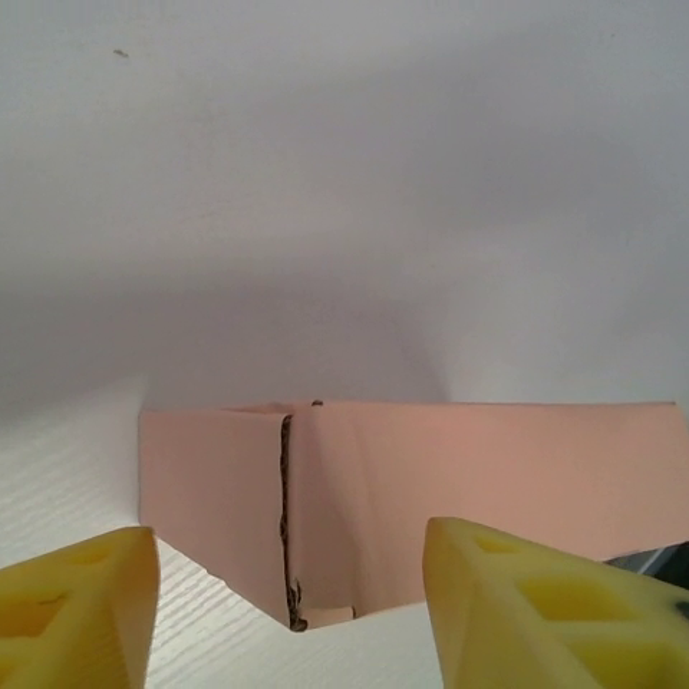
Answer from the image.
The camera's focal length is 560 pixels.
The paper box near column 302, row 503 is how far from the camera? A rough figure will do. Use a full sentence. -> The paper box is at a depth of 10 centimetres.
